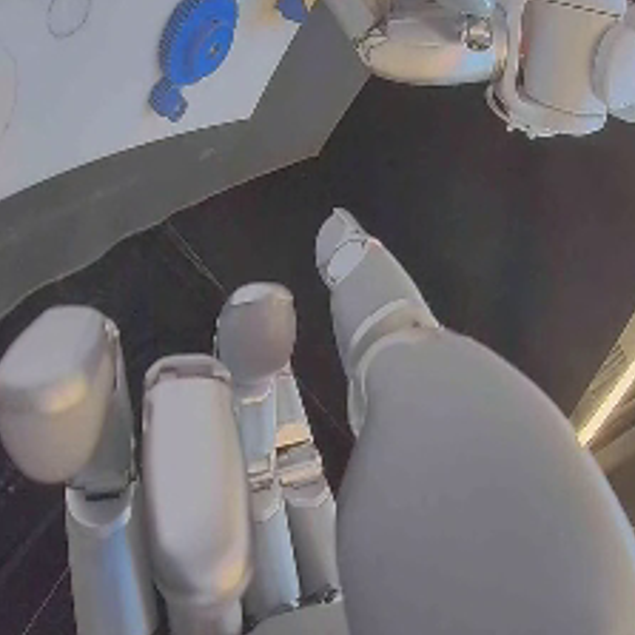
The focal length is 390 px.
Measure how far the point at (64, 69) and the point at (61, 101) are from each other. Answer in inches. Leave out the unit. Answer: 0.7
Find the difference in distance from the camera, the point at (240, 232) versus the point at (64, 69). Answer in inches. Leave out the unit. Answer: 33.4
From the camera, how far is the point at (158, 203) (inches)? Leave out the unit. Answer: 14.6
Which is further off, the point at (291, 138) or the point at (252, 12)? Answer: point at (291, 138)
